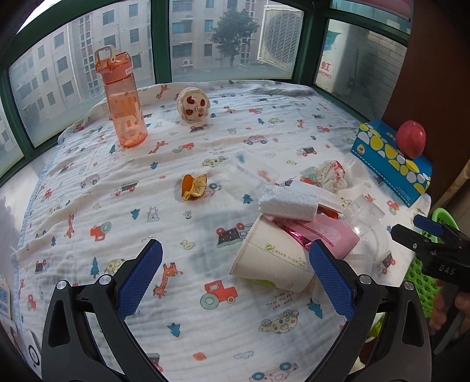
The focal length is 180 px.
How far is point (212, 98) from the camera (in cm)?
53.1
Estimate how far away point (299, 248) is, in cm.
17.8
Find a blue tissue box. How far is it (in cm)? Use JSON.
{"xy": [391, 159], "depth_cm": 28.8}
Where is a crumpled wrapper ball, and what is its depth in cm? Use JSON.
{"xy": [330, 175], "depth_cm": 28.1}
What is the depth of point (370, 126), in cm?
33.6
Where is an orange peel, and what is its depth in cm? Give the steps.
Pixel: (194, 187)
Endpoints: (181, 187), (206, 187)
Size in pixels = 206 - 181 = 25 px
True size ≈ 3.9 cm
Depth = focal length · true size / size in pixels = 180 · 3.9 / 25 = 28.1 cm
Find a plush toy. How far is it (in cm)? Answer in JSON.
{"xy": [192, 106], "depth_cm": 37.9}
